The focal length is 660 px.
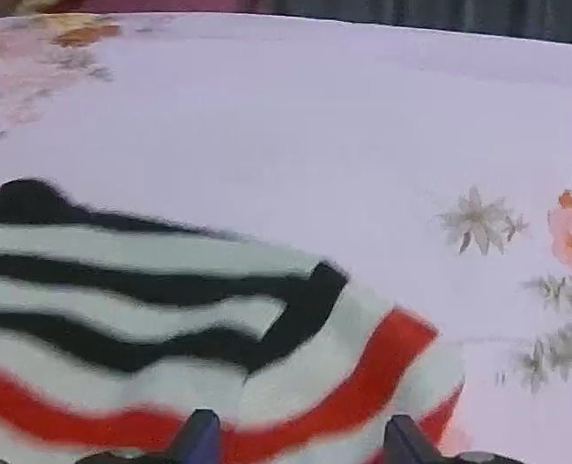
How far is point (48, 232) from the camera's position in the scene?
27.9 centimetres

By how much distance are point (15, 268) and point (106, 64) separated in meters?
0.272

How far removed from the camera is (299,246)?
31.6 cm

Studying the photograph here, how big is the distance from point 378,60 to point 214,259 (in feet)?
0.829

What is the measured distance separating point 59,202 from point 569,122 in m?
0.298

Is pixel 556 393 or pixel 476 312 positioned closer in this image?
pixel 556 393

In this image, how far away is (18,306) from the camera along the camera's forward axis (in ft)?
0.792

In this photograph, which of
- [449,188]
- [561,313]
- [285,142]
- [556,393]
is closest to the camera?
[556,393]

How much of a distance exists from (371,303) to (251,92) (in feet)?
0.761

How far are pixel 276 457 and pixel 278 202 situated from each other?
0.568ft

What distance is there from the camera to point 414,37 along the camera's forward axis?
18.97 inches

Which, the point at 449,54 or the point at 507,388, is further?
the point at 449,54

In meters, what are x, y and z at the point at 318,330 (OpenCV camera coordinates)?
(0.011, 0.035, 0.231)

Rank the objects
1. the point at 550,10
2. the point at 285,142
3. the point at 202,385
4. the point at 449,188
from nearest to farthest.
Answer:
the point at 202,385
the point at 449,188
the point at 285,142
the point at 550,10

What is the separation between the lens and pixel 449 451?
227 millimetres

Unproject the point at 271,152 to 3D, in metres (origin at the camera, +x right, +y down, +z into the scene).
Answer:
(-0.008, -0.046, 0.377)

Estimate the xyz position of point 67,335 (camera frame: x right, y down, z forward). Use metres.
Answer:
(-0.081, 0.038, 0.232)

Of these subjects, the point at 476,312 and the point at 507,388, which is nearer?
the point at 507,388

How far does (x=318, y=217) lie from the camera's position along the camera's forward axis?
0.331 meters

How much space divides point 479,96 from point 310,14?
119.9 cm

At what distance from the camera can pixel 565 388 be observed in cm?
23.9

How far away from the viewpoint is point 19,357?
0.728 ft

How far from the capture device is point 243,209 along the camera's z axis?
0.340 m
